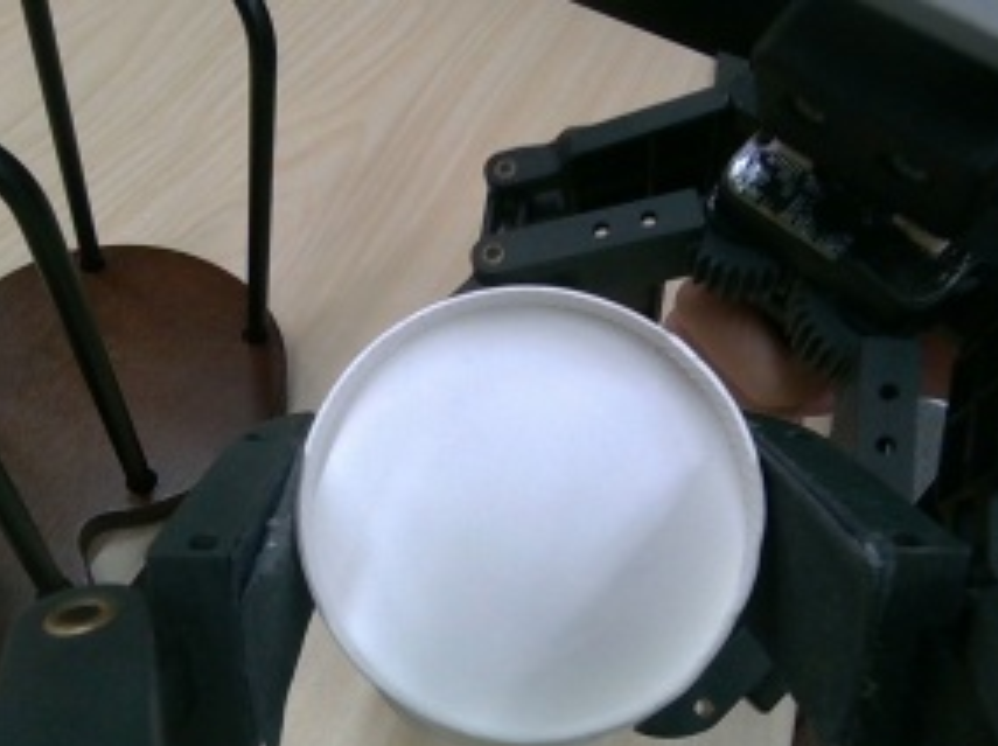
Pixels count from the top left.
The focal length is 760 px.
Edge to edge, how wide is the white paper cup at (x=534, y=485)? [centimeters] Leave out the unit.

5.1

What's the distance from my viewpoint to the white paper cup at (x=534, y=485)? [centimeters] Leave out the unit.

8.6

